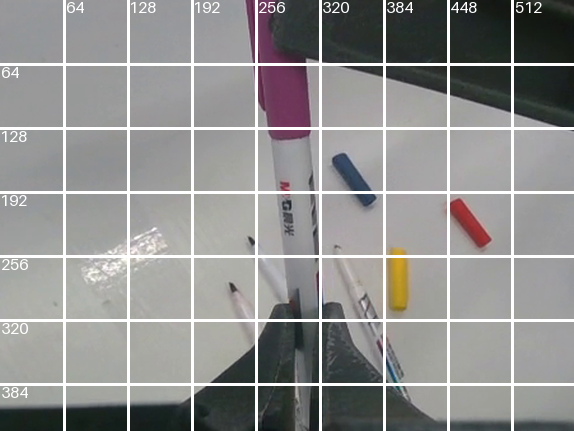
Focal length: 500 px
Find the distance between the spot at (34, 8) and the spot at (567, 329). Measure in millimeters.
439

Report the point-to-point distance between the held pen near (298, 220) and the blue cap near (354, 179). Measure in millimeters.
222

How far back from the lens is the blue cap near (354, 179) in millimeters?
349

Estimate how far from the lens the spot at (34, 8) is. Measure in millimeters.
344

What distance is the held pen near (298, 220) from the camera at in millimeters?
133

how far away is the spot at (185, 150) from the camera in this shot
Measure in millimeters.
328

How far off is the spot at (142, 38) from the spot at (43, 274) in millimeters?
180

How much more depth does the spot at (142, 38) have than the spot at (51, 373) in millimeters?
111

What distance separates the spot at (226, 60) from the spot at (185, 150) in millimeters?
87

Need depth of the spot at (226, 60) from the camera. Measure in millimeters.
374

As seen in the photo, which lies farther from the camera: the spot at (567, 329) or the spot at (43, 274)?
spot at (567, 329)

